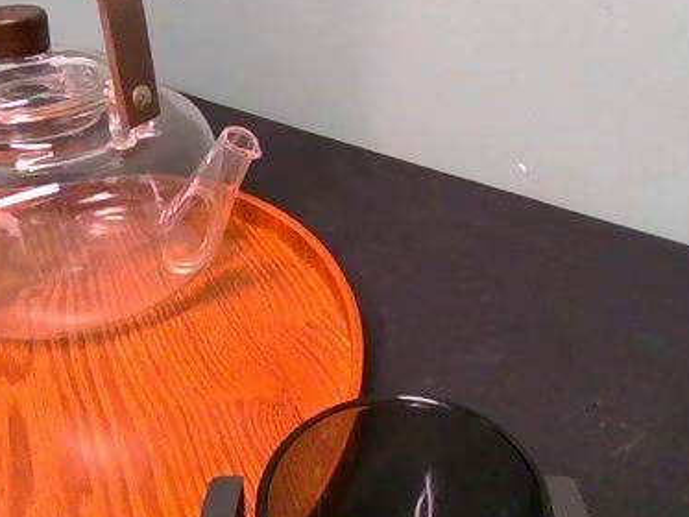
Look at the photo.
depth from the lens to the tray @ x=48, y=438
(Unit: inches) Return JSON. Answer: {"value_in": 10.2}
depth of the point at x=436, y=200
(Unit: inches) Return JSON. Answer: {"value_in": 16.3}
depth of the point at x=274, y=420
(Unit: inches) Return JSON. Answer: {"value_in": 10.3}
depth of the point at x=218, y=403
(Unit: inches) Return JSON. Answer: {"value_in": 10.6}
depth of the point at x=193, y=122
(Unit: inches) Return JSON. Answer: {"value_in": 12.7}
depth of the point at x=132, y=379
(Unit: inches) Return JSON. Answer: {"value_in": 11.2}
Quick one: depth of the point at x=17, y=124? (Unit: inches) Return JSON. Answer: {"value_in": 11.1}
